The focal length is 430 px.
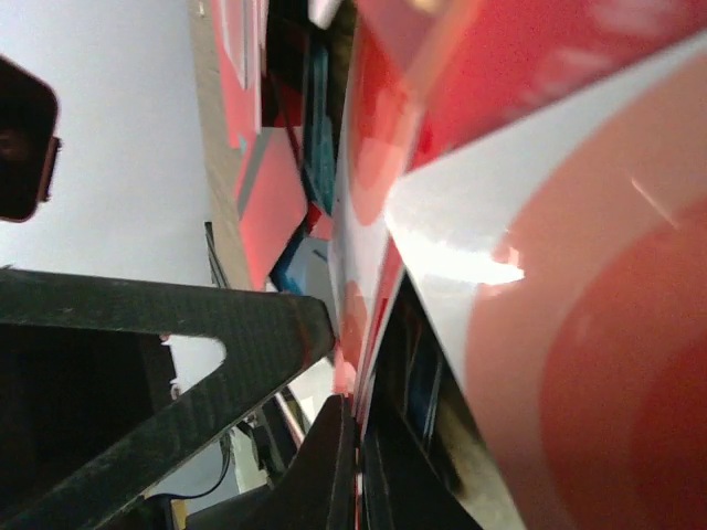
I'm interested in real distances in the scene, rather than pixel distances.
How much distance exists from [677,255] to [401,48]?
0.056m

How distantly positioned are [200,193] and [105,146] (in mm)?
95

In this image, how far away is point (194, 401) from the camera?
80mm

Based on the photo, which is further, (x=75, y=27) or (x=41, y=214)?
(x=41, y=214)

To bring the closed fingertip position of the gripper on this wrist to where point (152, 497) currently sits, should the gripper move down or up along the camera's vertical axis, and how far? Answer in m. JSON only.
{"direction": "down", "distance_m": 0.099}

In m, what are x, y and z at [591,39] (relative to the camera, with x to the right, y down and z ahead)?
(0.027, -0.025, 0.047)

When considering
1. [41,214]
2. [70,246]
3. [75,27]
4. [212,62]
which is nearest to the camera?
[212,62]

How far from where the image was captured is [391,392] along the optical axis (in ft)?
0.320

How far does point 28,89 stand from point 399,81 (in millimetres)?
115

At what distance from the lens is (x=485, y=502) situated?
0.090 m

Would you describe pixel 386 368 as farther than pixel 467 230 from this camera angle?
Yes

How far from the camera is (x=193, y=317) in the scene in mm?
82

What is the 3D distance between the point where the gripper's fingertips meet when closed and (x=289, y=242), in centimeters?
7.5

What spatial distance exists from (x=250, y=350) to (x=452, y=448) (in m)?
0.050

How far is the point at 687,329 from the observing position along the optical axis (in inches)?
1.75

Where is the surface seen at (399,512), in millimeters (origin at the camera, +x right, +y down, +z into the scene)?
(6, 31, 54)

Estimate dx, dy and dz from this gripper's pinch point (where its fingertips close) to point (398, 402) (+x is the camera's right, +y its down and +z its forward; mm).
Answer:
(9, -3, 2)

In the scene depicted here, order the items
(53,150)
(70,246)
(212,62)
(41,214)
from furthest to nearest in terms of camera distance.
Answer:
(70,246) → (41,214) → (212,62) → (53,150)

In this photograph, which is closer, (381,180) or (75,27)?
(381,180)

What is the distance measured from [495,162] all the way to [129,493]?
8.2cm

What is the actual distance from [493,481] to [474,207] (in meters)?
0.057

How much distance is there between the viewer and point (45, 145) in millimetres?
134

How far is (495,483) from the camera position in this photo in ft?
0.278

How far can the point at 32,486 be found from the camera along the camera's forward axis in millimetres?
76

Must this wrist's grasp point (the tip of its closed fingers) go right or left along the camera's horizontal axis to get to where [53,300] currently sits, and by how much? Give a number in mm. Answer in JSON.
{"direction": "left", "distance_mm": 56}

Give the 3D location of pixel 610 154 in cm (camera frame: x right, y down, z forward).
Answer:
(2.9, -1.2, 4.7)

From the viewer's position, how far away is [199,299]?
0.083 m
